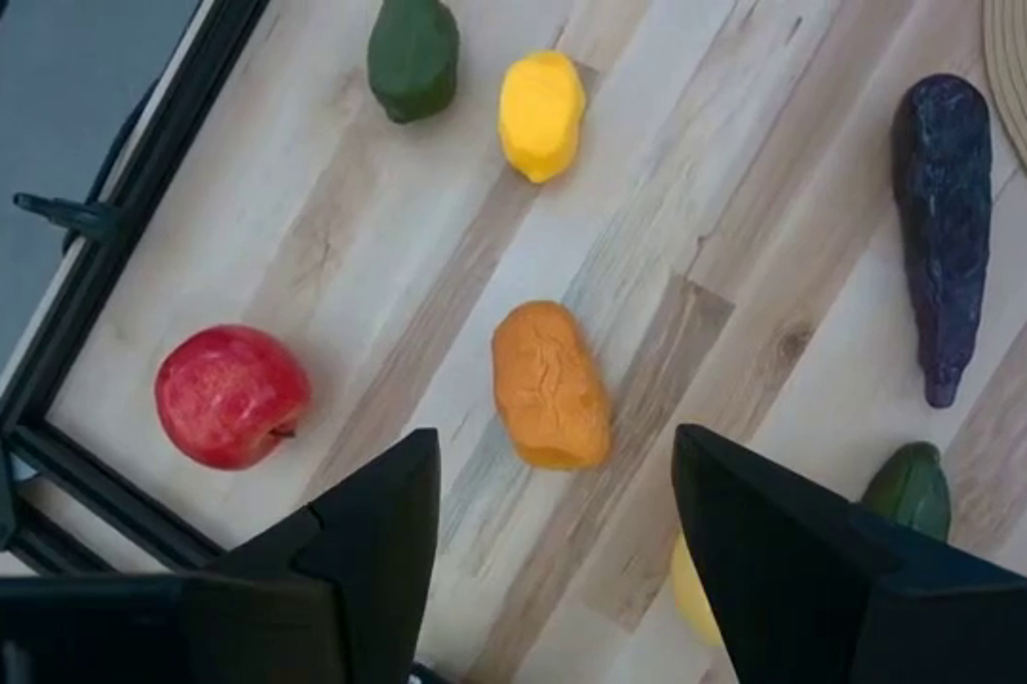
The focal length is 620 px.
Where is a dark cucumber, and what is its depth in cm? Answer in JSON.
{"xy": [908, 487], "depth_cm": 30.8}
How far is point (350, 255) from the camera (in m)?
0.39
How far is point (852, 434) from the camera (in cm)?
33.4
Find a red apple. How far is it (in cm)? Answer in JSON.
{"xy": [232, 386], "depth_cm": 32.8}
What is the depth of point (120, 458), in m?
0.41
